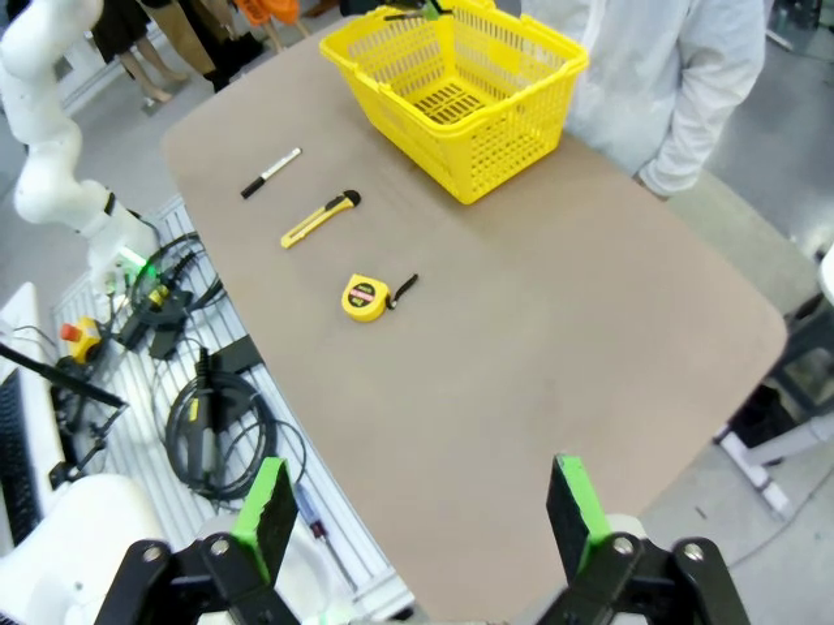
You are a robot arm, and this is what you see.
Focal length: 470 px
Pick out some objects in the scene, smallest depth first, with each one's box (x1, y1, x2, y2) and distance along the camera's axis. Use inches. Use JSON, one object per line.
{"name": "yellow tape measure", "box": [341, 273, 418, 323], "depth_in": 24.5}
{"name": "blue screwdriver", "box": [295, 483, 358, 592], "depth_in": 26.6}
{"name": "yellow utility knife", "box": [280, 190, 361, 249], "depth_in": 28.4}
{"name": "yellow plastic basket", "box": [321, 0, 588, 204], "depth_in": 30.6}
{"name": "red emergency stop button", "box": [60, 323, 82, 342], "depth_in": 32.3}

